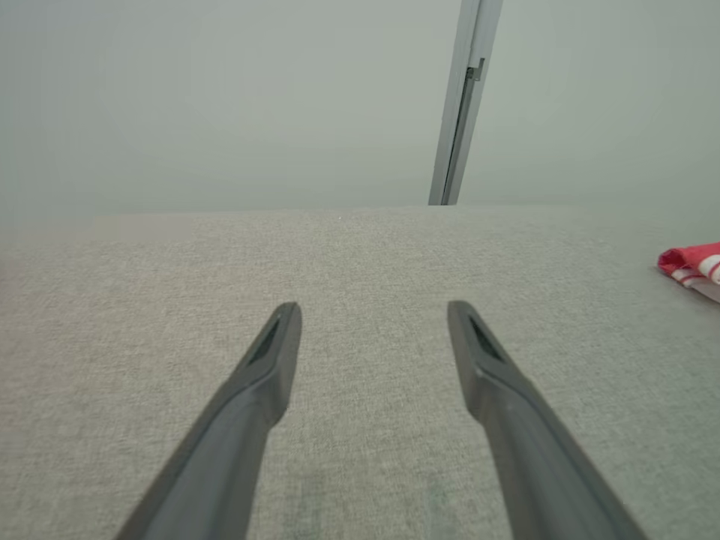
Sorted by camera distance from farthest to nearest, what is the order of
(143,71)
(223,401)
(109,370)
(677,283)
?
(143,71)
(677,283)
(109,370)
(223,401)

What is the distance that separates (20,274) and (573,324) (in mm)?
374

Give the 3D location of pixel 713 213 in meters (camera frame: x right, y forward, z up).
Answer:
(0.886, 0.859, 0.141)

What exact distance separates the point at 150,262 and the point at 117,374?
111 millimetres

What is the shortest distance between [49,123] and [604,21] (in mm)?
886

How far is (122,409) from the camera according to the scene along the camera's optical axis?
175mm

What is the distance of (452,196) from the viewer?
29.05 inches

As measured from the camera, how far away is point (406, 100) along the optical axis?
60.5 cm

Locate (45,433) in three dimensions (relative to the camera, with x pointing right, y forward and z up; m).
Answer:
(-0.135, 0.164, -0.070)

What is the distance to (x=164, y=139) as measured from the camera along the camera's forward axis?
0.579 meters

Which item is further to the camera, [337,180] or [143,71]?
[337,180]

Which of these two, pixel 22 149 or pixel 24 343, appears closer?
pixel 24 343

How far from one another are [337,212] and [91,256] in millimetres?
205

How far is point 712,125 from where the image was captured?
0.724 meters

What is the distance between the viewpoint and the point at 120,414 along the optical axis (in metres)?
0.173

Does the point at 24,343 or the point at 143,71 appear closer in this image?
the point at 24,343

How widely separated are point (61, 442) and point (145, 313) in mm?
83

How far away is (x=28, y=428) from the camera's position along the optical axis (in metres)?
0.166

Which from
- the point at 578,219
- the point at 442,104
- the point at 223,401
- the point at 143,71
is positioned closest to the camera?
the point at 223,401

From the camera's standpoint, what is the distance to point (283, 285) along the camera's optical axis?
0.844ft

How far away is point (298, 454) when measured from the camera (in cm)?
16.0

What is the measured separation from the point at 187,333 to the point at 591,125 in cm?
79.0

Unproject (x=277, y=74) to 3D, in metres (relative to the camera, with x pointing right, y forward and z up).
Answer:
(-0.123, 0.553, 0.291)
